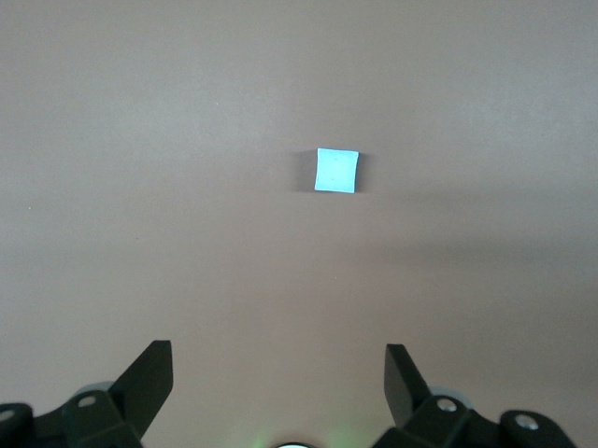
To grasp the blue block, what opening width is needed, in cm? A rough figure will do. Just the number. 6
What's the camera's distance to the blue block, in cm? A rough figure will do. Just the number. 54
